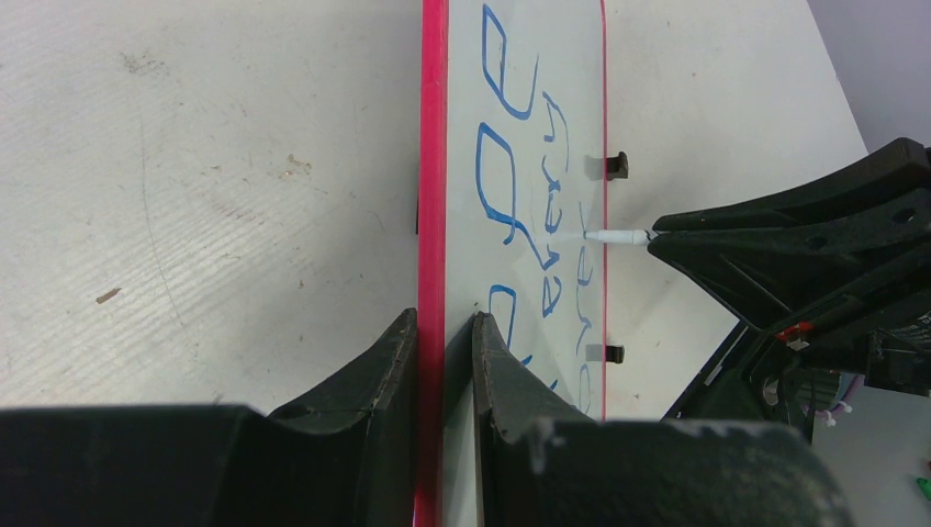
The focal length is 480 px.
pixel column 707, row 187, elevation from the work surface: 0 in.
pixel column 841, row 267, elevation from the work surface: 7 in.
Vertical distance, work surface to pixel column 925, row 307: 8 in.
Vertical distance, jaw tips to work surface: 7 in.
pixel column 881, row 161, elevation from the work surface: 8 in.
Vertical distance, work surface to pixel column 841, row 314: 7 in.
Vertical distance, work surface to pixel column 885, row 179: 8 in.
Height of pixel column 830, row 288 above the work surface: 7 in.
